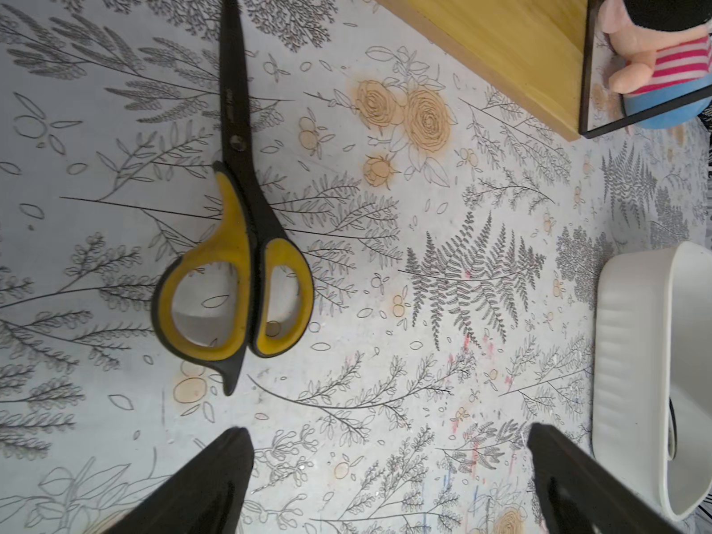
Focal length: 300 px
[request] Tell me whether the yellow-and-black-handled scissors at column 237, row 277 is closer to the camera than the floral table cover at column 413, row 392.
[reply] Yep.
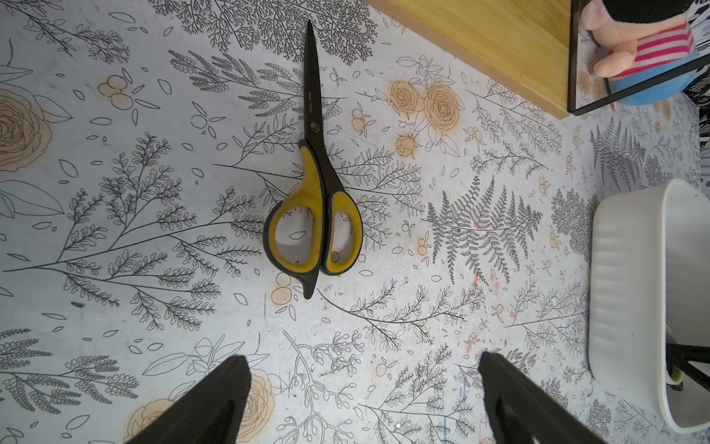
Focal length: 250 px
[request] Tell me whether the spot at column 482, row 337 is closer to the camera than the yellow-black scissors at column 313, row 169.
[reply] Nope.
